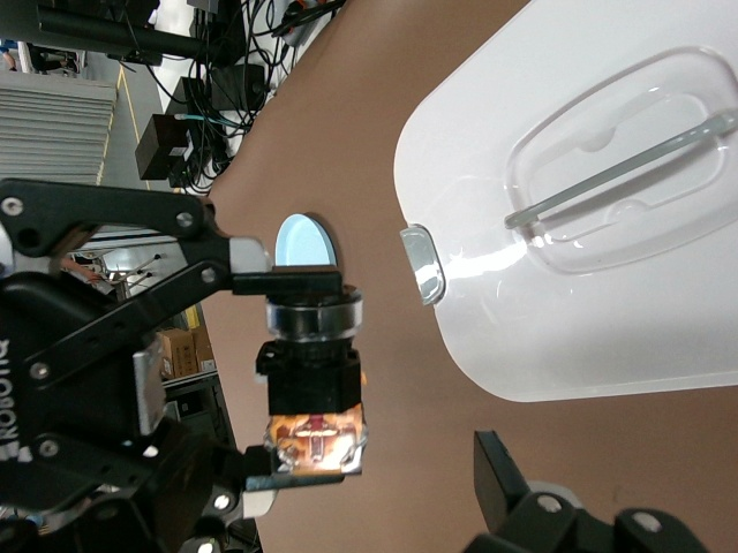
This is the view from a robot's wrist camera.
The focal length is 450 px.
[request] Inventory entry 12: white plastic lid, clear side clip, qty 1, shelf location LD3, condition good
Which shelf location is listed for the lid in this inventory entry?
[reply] The lid's shelf location is listed as LD3.
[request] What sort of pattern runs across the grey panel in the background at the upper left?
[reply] Parallel ridges or stripes
[request] The spot @ (313, 368) closer than 23 millimetres to the fingertips? (Y/N)
[reply] N
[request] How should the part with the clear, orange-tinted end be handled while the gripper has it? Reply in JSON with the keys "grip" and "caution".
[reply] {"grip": "hold it gently but firmly by its sides", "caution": "avoid squeezing hard enough to crack the clear end"}
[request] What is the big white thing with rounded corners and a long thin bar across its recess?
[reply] A plastic container lid with a handle
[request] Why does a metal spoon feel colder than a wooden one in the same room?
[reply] Metal conducts heat away from your hand faster than wood does, so it feels colder.
